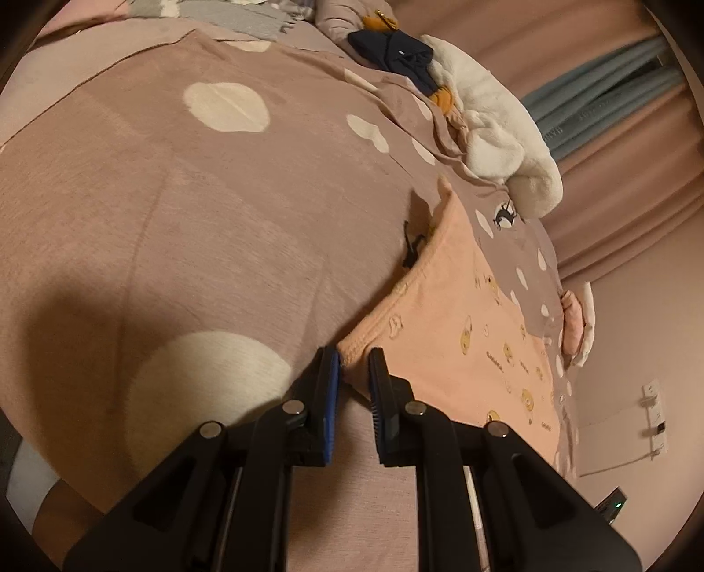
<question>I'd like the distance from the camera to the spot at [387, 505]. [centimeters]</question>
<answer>Somewhere near 9.4cm.</answer>
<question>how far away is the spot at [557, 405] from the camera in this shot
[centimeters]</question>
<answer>40.8cm, roughly.</answer>
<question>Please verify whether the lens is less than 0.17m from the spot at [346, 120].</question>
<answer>Nope.</answer>
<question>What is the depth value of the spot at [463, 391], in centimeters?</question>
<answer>Somewhere near 15.9cm.</answer>
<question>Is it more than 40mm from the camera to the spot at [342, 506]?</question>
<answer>Yep.</answer>
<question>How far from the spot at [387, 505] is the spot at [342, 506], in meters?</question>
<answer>The distance is about 0.027m.</answer>
